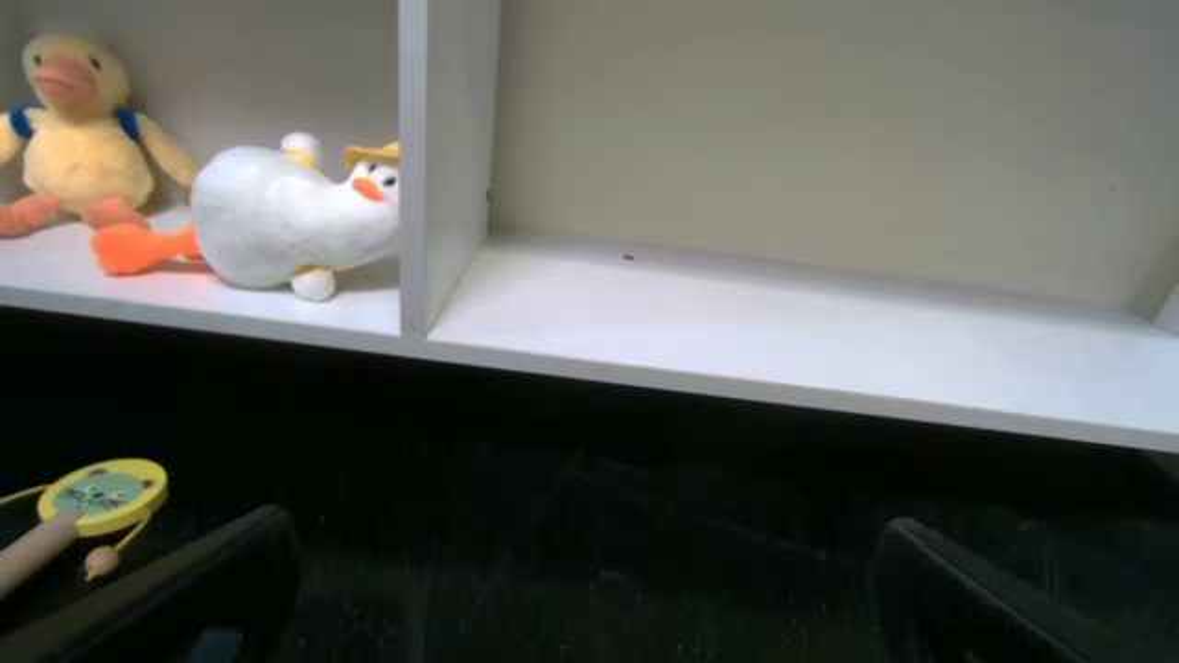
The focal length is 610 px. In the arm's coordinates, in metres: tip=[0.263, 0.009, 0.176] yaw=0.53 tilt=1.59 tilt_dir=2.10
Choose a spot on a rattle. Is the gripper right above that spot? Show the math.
Rattle: pixel (104, 500)
Spot straight below the gripper: below the picture
Gap right in the picture ≈ -0.236 m
Gap up in the picture ≈ 0.157 m
Picture right, in the arm's axes = (cos(yaw), sin(yaw)) = (cos(0.53), sin(0.53)) = (0.863, 0.506)
Picture up, in the arm's axes = (-sin(yaw), cos(yaw)) = (-0.506, 0.863)
Move = gap right · picture right + gap up · picture up = -0.236 · (0.863, 0.506) + 0.157 · (-0.506, 0.863) = (-0.283, 0.016) m
Goal = tip + move = (0.263, 0.009) + (-0.283, 0.016) = (-0.020, 0.025) m
Length of the move = √((-0.283)² + 0.016²) = 0.283 m
Lined up (within 0.02 m)? 0.283 ≥ 0.02, so no
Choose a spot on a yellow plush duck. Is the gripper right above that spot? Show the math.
Yellow plush duck: pixel (87, 174)
Spot straight below the gripper: below the picture
Gap right in the picture ≈ -0.316 m
Gap up in the picture ≈ 0.302 m
Picture right, in the arm's axes = (cos(yaw), sin(yaw)) = (cos(0.53), sin(0.53)) = (0.863, 0.506)
Picture up, in the arm's axes = (-sin(yaw), cos(yaw)) = (-0.506, 0.863)
Move = gap right · picture right + gap up · picture up = -0.316 · (0.863, 0.506) + 0.302 · (-0.506, 0.863) = (-0.426, 0.101) m
Goal = tip + move = (0.263, 0.009) + (-0.426, 0.101) = (-0.163, 0.110) m
Length of the move = √((-0.426)² + 0.101²) = 0.438 m
Lined up (within 0.02 m)? 0.438 ≥ 0.02, so no
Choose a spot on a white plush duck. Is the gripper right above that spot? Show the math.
White plush duck: pixel (288, 227)
Spot straight below the gripper: below the picture
Gap right in the picture ≈ -0.161 m
Gap up in the picture ≈ 0.236 m
Picture right, in the arm's axes = (cos(yaw), sin(yaw)) = (cos(0.53), sin(0.53)) = (0.863, 0.506)
Picture up, in the arm's axes = (-sin(yaw), cos(yaw)) = (-0.506, 0.863)
Move = gap right · picture right + gap up · picture up = -0.161 · (0.863, 0.506) + 0.236 · (-0.506, 0.863) = (-0.258, 0.122) m
Goal = tip + move = (0.263, 0.009) + (-0.258, 0.122) = (0.005, 0.131) m
Length of the move = √((-0.258)² + 0.122²) = 0.285 m
Lined up (within 0.02 m)? 0.285 ≥ 0.02, so no
